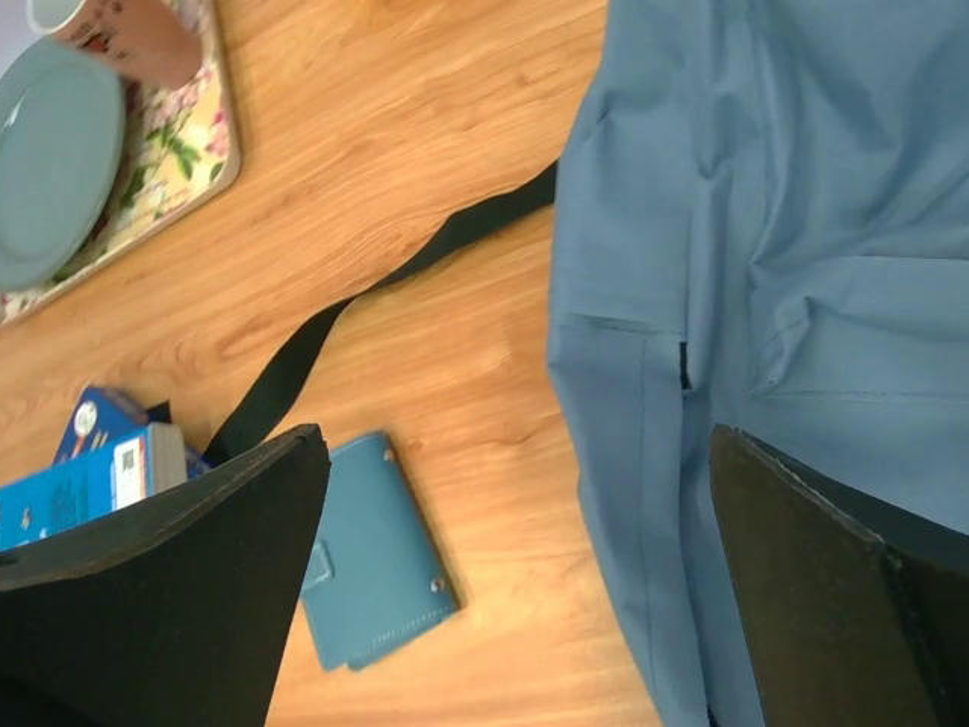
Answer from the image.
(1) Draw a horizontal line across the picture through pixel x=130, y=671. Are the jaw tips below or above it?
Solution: In the picture, the jaw tips are above pixel x=130, y=671.
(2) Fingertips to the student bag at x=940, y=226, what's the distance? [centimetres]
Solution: 19.7 centimetres away.
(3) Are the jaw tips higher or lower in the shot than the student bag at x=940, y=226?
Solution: In the shot, the jaw tips appear lower than the student bag at x=940, y=226.
